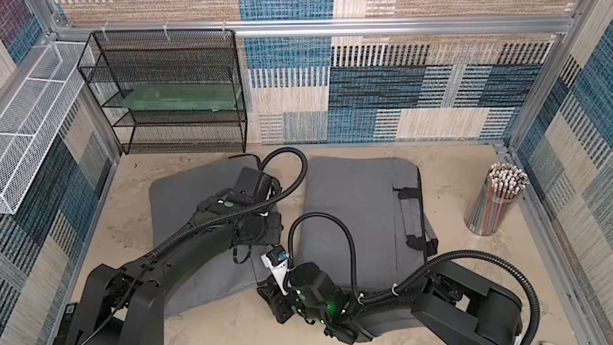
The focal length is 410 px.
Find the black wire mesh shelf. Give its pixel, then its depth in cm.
(163, 91), 99.6 cm
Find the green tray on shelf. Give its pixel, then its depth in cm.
(183, 98), 95.1 cm
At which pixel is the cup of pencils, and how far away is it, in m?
(504, 183), 0.900 m
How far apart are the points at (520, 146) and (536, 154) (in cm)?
8.3
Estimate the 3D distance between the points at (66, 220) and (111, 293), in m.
0.60
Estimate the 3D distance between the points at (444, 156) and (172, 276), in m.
0.94
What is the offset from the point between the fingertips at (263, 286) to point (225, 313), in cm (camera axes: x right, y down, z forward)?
-8.2, 5.6, -0.8
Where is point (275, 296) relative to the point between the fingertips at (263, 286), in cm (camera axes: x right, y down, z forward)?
3.3, -0.6, -10.0
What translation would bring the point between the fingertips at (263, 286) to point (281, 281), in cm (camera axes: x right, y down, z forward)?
4.5, -3.6, -10.8
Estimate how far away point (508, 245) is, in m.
1.02
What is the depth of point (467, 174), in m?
1.19
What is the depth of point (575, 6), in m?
0.94
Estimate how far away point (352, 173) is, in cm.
113.5
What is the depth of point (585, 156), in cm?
96.7
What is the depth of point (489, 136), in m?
1.27
